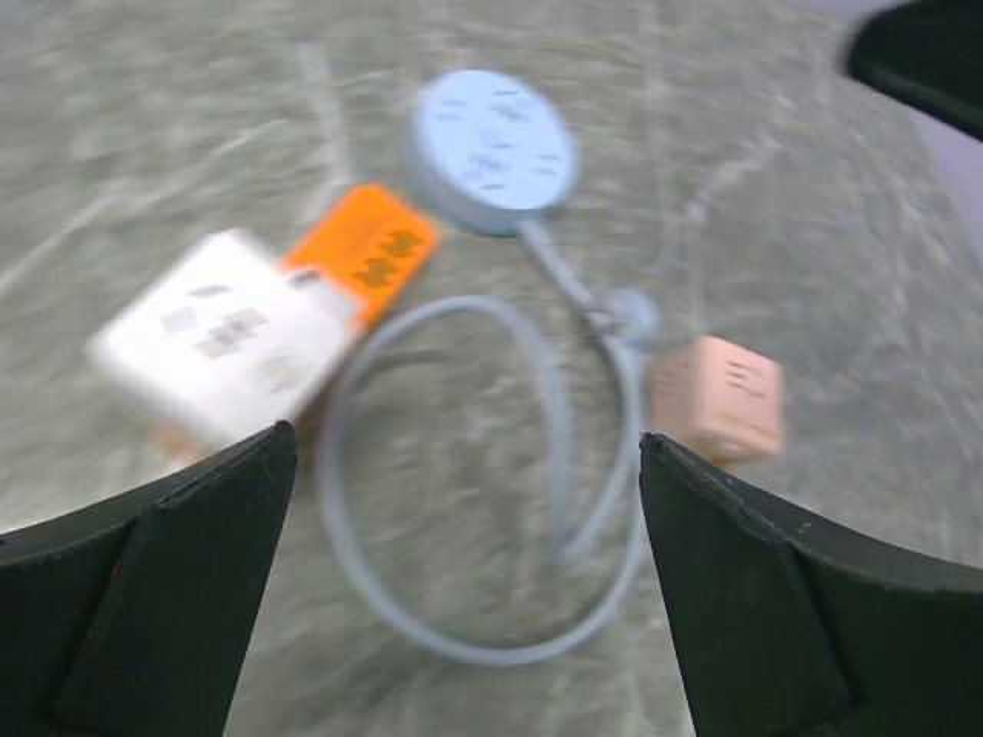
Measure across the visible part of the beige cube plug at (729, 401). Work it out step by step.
True size: about 7.1 cm
Edges: (652, 401), (782, 401)
Size in pixels = 782 - 652 = 130 px
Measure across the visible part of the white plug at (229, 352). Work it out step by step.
True size: about 6.2 cm
Edges: (158, 281), (296, 419)
Size in pixels = sqrt((296 - 158)^2 + (419 - 281)^2) = 195 px
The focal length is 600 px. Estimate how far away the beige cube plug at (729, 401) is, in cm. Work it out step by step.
Distance from the camera = focal length * true size / size in pixels = 600 * 7.1 / 130 = 32.8 cm
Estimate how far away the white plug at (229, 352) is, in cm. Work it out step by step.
Distance from the camera = focal length * true size / size in pixels = 600 * 6.2 / 195 = 19.1 cm
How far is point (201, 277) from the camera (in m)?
0.20
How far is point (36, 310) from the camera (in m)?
0.26
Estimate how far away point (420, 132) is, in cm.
33.6
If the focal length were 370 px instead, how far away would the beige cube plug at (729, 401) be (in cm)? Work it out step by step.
Distance from the camera = focal length * true size / size in pixels = 370 * 7.1 / 130 = 20.2 cm
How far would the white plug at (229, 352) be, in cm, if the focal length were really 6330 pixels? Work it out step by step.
Distance from the camera = focal length * true size / size in pixels = 6330 * 6.2 / 195 = 201.3 cm
